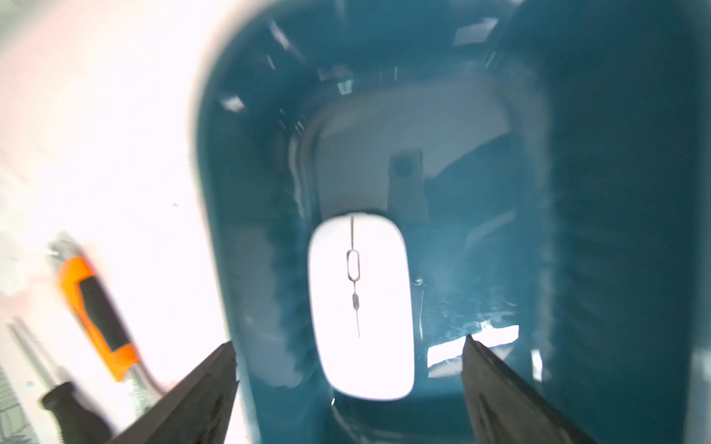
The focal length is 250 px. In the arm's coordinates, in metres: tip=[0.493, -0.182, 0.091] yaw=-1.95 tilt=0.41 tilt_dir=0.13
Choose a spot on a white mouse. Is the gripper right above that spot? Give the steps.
White mouse: pixel (361, 308)
Going straight down, the gripper lands at: (367, 303)
Error right in the image ≈ -0.002 m
Error up in the image ≈ -0.003 m
Image right, in the arm's axes = (cos(yaw), sin(yaw)) = (cos(-1.95), sin(-1.95)) = (-0.370, -0.929)
Image up, in the arm's axes = (-sin(yaw), cos(yaw)) = (0.929, -0.370)
Move = error right × image right + error up × image up = -0.002 × (-0.370, -0.929) + (-0.003) × (0.929, -0.370) = (-0.002, 0.003) m
Goal = tip + move = (0.493, -0.182) + (-0.002, 0.003) = (0.491, -0.179) m
Length of the move = √((-0.002)² + 0.003²) = 0.004 m
Lined up (within 0.02 m)? 0.004 < 0.02, so yes
